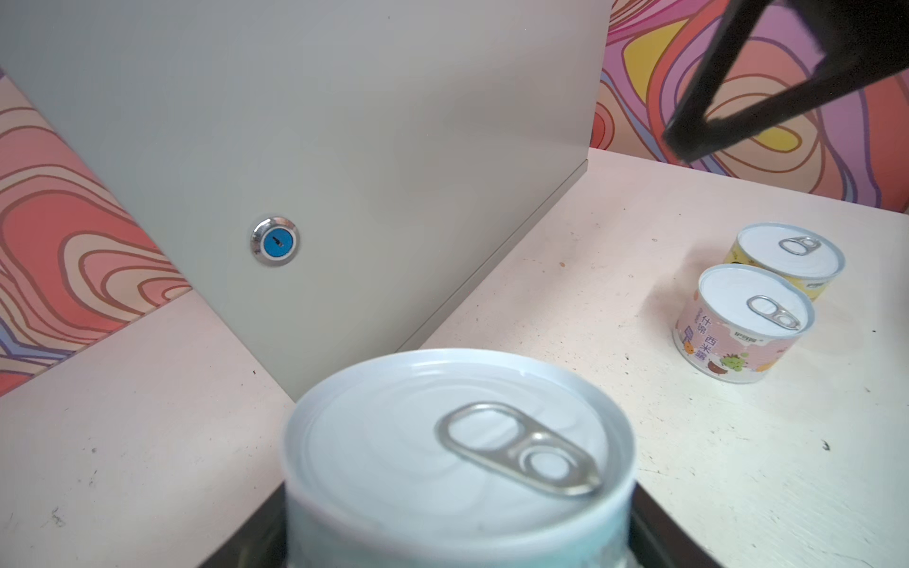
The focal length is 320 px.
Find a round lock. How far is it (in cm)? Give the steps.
Position in the image: (272, 243)
Endpoints: (274, 217), (274, 265)
Size in pixels = 265 - 217 = 48 px
Actual size ≈ 2.5 cm
Depth = focal length * actual size / size in pixels = 320 * 2.5 / 48 = 16.7 cm
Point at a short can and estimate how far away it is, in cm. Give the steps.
Position in the image: (746, 316)
Endpoints: (716, 378), (771, 272)
Size in pixels = sqrt((771 - 716)^2 + (378 - 272)^2) = 119 px
Actual size ≈ 9.6 cm
Depth = focal length * actual size / size in pixels = 320 * 9.6 / 119 = 25.8 cm
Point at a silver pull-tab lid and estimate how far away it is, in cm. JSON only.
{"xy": [781, 316], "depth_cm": 24.2}
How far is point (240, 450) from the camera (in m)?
0.278
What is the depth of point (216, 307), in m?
0.167
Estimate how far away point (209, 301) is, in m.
0.164
